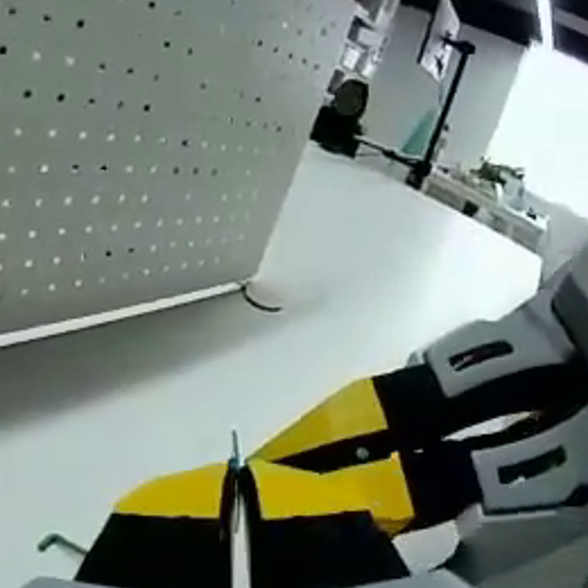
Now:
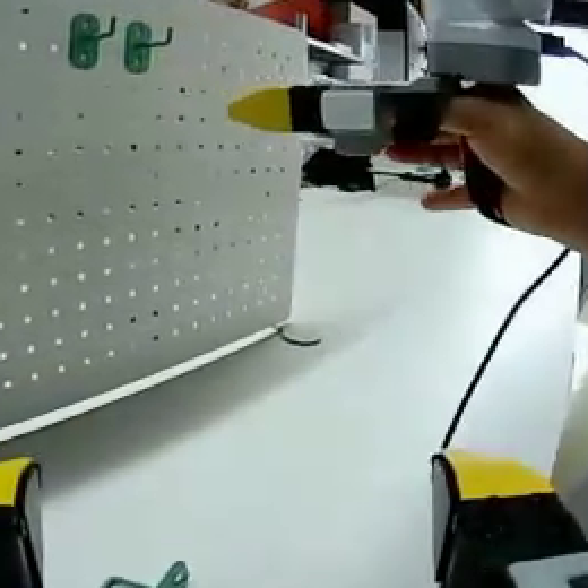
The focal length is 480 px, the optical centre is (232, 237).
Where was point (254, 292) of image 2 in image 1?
[231, 247]
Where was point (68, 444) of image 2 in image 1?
[17, 373]
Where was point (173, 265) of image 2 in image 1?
[161, 205]
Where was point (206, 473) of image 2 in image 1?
[153, 432]
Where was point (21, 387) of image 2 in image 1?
out of view
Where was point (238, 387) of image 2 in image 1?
[195, 342]
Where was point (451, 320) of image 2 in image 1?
[408, 319]
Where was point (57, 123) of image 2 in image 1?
[84, 33]
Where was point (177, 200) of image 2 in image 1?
[184, 140]
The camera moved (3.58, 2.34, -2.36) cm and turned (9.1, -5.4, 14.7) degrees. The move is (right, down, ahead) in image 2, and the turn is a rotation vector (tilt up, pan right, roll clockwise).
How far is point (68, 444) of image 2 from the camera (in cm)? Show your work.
Same point in image 1: (17, 373)
Lens distortion: too large to triangulate
Depth ~ 35.0 cm
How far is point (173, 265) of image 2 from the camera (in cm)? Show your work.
Same point in image 1: (161, 205)
Lens distortion: small
With the camera's turn undone = (161, 205) rotated by (-9.1, 5.4, -14.7) degrees = (210, 294)
Parallax in x = 210 - 173 = 37 px
Pixels from centre = 210 - 232 = -22 px
Depth = (focal length * move right - pixels from centre * move ahead) / parallax = (480 * 3.58 - (-22) * (-2.36)) / 37 = (1718.4 - 51.92) / 37 = 1666.48 / 37 = 45.0 cm
